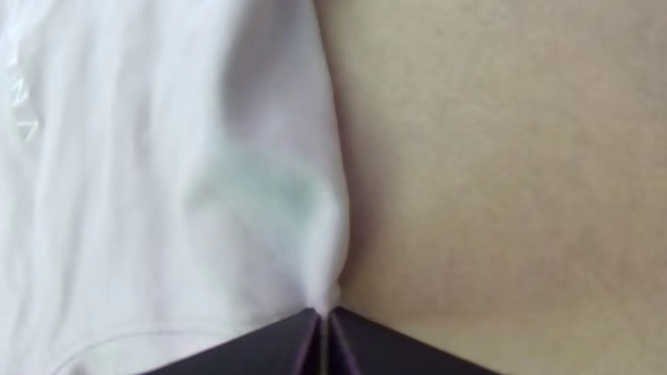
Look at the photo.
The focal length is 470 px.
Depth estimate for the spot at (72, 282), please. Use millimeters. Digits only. 153
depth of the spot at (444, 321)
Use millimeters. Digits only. 110
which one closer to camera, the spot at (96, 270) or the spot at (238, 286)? spot at (238, 286)
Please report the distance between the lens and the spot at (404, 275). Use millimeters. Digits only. 113
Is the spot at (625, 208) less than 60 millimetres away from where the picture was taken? No.
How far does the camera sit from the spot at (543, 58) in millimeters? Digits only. 99
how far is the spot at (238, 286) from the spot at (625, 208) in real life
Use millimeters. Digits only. 99
